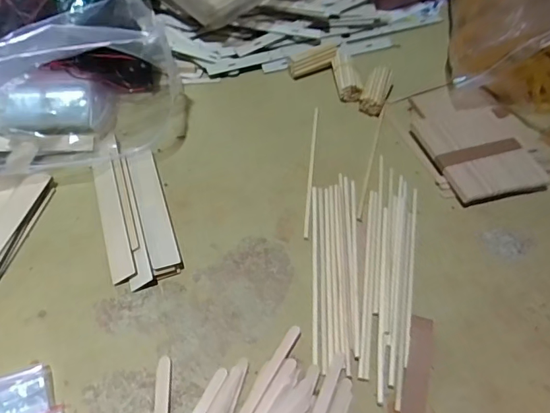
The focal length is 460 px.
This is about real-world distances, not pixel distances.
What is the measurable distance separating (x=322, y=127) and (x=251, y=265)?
0.690 ft

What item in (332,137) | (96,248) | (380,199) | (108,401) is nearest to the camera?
(108,401)

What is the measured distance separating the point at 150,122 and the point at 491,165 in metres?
0.393

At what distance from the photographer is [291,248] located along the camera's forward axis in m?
0.450

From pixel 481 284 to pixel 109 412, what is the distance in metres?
0.346

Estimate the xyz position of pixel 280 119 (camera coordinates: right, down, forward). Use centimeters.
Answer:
(0.7, -10.7, 55.9)

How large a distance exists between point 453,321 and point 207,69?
0.425 m

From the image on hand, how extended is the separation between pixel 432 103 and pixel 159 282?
0.408m

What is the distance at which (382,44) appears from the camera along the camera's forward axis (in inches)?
26.12

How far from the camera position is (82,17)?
51.5cm

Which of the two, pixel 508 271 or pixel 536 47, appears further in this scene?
pixel 536 47

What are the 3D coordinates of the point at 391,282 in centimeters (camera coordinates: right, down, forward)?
(10.9, 7.0, 42.5)

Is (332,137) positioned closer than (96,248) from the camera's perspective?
No

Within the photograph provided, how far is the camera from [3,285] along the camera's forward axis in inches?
16.24

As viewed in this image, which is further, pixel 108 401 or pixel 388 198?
pixel 388 198

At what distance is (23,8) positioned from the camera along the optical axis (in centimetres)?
50.7

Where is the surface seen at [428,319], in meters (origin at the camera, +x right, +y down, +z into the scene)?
(0.134, 0.099, 0.399)

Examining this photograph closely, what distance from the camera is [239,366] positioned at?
37.1cm

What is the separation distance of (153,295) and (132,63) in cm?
29.5

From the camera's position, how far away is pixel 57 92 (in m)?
0.512

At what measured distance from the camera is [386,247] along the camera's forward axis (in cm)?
45.0

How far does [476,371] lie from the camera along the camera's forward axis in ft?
1.261

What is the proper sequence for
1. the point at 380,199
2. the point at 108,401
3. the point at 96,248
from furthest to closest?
1. the point at 380,199
2. the point at 96,248
3. the point at 108,401
